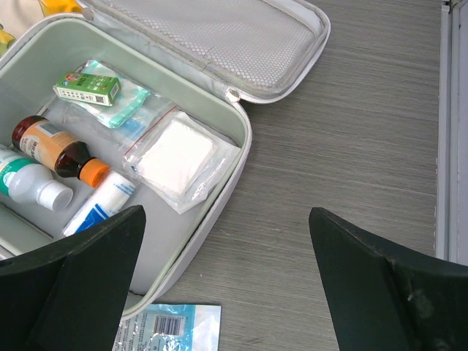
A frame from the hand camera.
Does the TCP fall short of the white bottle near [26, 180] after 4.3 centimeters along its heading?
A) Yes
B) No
A)

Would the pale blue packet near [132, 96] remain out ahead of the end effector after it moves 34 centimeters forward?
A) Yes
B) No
B)

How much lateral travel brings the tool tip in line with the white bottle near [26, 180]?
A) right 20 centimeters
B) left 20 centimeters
B)

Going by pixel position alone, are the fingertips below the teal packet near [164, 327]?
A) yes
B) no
B)

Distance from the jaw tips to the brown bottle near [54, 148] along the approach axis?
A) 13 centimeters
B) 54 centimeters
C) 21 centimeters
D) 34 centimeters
A)

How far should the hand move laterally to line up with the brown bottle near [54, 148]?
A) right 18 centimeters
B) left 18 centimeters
B)

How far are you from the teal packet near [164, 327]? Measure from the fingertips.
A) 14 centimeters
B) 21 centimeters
B)

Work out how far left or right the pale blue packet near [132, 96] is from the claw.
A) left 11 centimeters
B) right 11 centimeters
A)

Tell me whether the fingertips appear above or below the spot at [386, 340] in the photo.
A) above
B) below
A)

